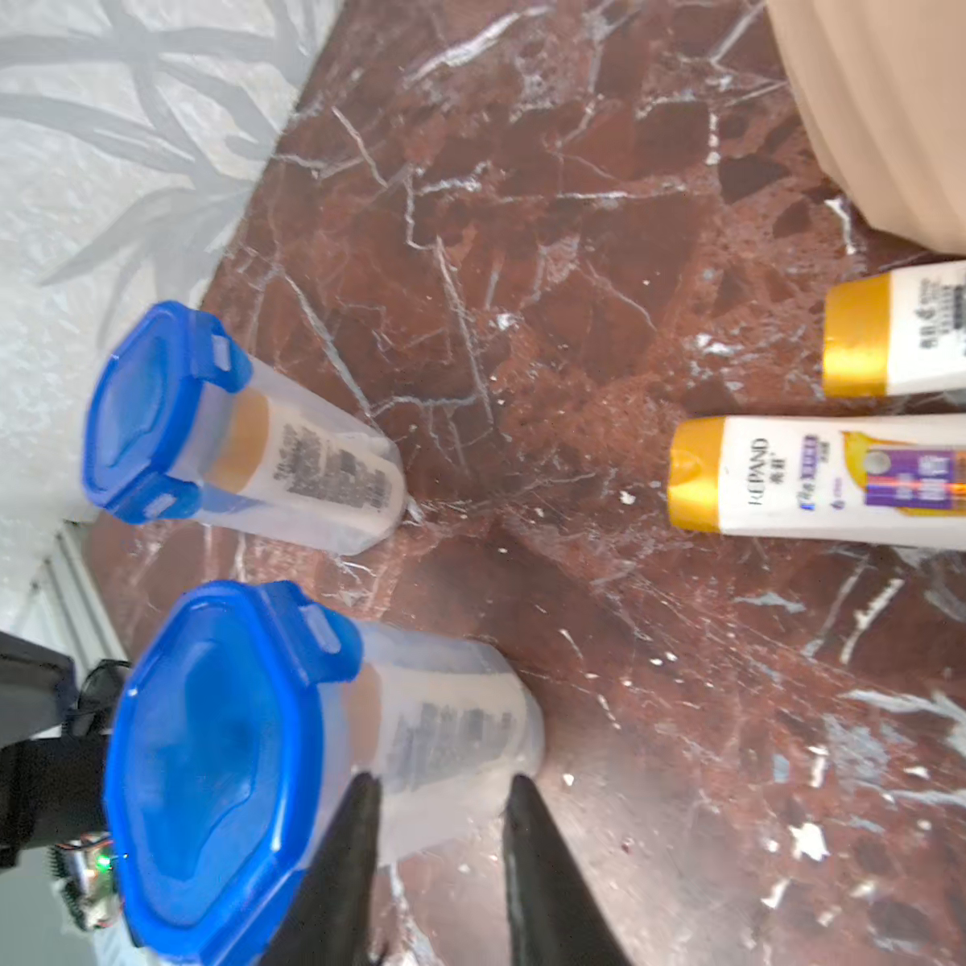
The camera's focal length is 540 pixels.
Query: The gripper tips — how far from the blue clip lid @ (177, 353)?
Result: 183 millimeters, roughly.
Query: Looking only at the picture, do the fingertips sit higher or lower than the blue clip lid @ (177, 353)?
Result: In the picture, the fingertips appear lower than the blue clip lid @ (177, 353).
